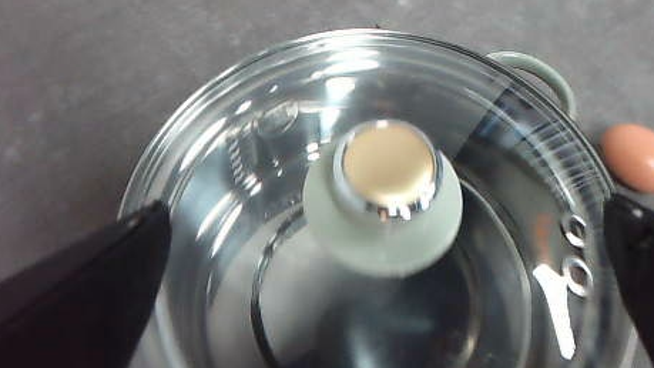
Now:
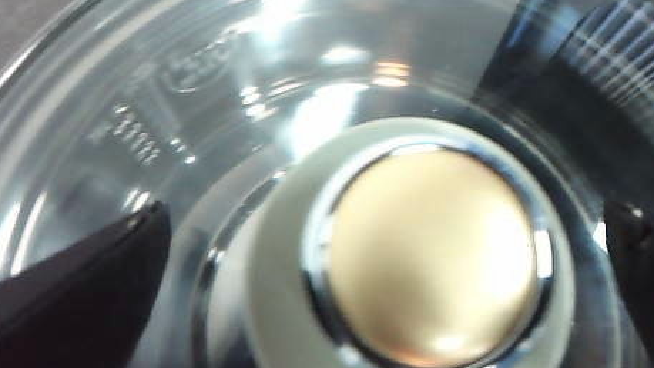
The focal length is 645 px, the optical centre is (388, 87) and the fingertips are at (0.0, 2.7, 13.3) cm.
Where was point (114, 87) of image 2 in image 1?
[230, 128]
